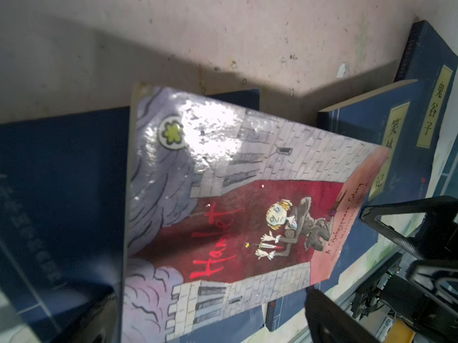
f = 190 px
Query: Find the left/right offset of the cover located at (249, 186) relative to the tips of the gripper. Round it.
Result: Right: 2 cm.
Query: gripper pushed 7.1 cm where it points... still short of the cover located at (249, 186)?
Result: No.
